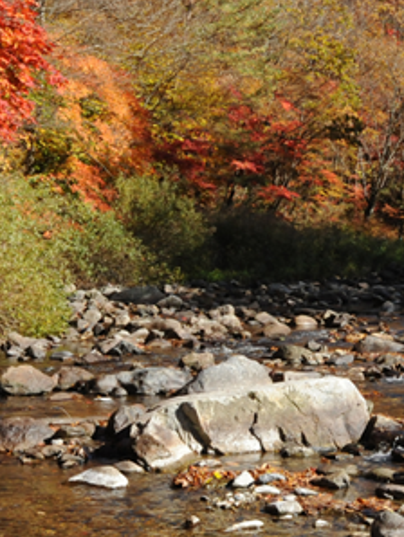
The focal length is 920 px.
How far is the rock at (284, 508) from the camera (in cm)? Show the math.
Endpoints: (266, 512), (300, 502)
Actual span: about 25.1 cm
Apparent span = sqrt((300 - 266)^2 + (512 - 502)^2) = 35 px
Depth = focal length * actual span / apparent span = 920 * 25.1 / 35 = 659.8 cm
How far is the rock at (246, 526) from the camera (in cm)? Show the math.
Endpoints: (225, 529), (263, 525)
Actual span: about 26.0 cm
Apparent span = sqrt((263 - 225)^2 + (529 - 525)^2) = 38 px
Depth = focal length * actual span / apparent span = 920 * 26.0 / 38 = 629.5 cm
